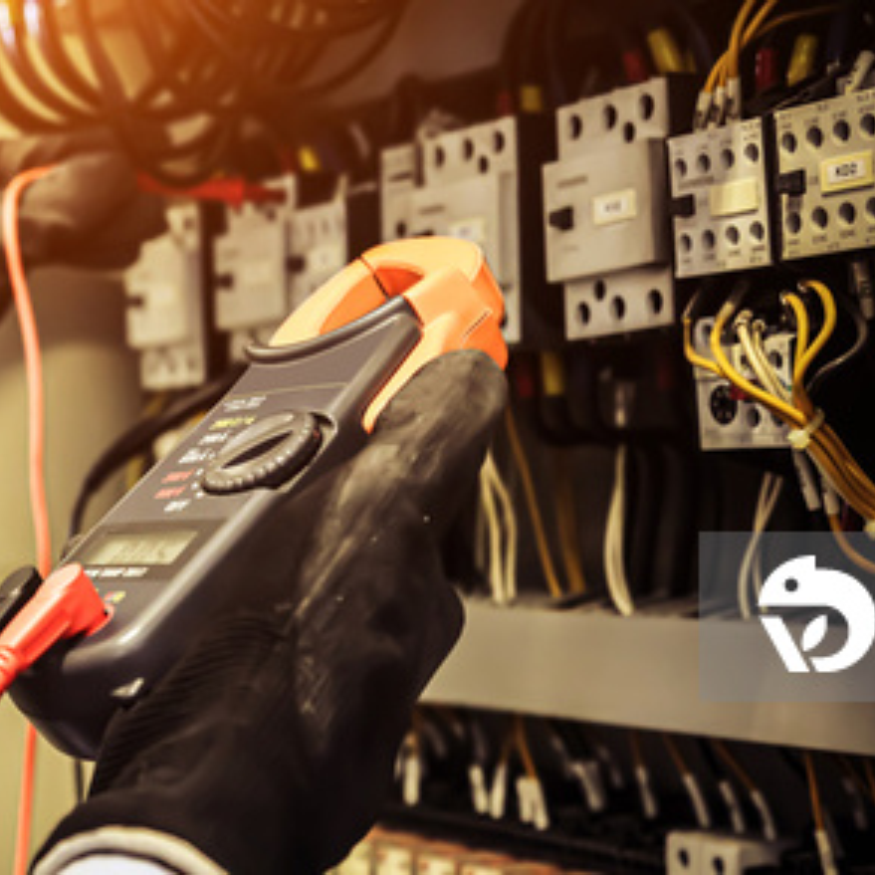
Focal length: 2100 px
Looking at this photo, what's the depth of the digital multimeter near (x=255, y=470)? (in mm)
~582 mm.

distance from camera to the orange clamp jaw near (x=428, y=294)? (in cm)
~63.1 cm.

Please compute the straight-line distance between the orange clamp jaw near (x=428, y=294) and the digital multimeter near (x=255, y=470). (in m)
~0.089 m.

